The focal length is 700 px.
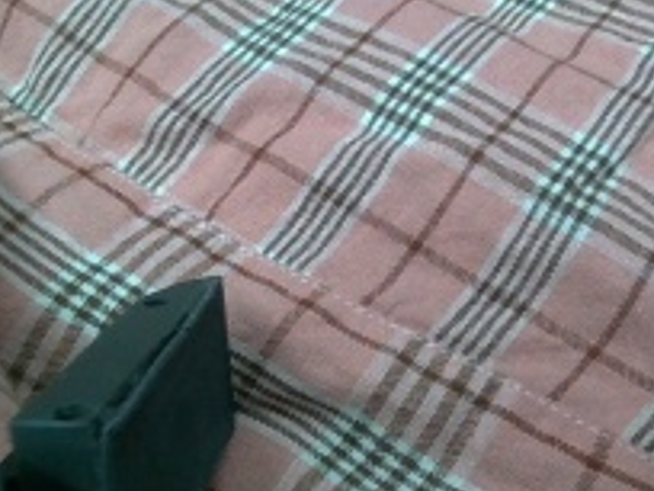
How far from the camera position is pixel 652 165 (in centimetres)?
13.9

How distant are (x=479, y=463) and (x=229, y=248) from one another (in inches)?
2.61

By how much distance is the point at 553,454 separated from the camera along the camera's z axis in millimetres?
118

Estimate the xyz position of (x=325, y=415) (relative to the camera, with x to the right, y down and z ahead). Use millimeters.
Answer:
(0, 31, 127)

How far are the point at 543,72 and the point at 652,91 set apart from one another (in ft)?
0.080

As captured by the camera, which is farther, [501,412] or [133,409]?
[501,412]

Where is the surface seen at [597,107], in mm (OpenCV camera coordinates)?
(59, -30, 147)

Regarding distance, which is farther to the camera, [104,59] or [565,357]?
[104,59]

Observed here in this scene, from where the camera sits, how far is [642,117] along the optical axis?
14.5 centimetres

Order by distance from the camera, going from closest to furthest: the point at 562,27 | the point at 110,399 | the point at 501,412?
the point at 110,399 < the point at 501,412 < the point at 562,27

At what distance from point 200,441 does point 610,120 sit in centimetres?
10.8

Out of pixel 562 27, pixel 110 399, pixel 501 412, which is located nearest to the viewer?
pixel 110 399

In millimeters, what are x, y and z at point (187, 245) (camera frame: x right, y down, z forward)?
(-28, 0, 150)

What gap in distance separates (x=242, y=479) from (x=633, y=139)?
103 millimetres

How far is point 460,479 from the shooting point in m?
0.119

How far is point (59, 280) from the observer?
0.149m

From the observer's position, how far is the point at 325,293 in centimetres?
14.0

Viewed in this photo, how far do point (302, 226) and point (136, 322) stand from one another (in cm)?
6.1

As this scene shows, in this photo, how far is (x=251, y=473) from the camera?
4.37 inches

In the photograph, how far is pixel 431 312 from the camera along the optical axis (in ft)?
0.445

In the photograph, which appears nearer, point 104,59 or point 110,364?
point 110,364

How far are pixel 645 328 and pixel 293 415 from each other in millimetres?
68

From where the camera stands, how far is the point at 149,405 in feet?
0.243
